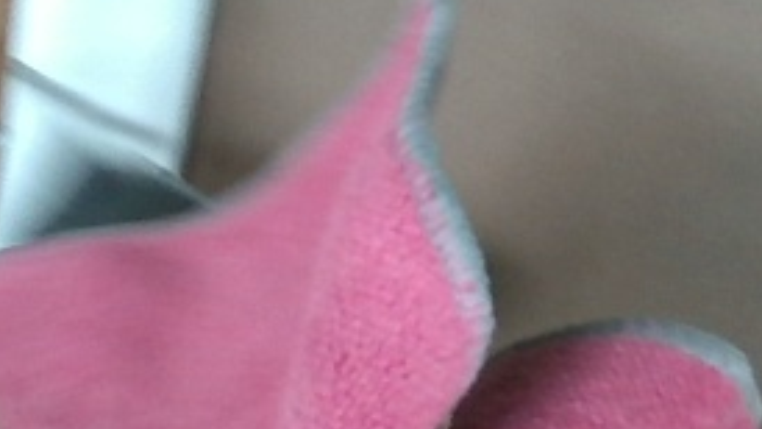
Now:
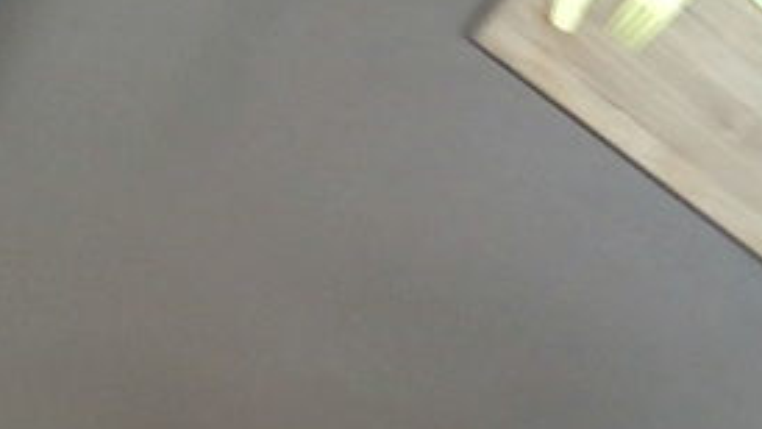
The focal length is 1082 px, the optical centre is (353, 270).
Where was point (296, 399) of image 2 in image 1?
out of view
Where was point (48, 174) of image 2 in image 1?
out of view
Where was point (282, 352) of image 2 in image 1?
out of view
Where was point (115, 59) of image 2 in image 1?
hidden
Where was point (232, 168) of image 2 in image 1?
out of view
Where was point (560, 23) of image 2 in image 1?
out of view
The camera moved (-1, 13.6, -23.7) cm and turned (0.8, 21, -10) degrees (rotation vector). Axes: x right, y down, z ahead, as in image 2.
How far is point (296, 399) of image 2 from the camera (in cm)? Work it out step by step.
Match in image 1: out of view, so can't triangulate
Estimated depth ≈ 67.2 cm
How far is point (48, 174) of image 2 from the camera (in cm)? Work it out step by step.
Match in image 1: out of view, so can't triangulate
Estimated depth ≈ 61.9 cm
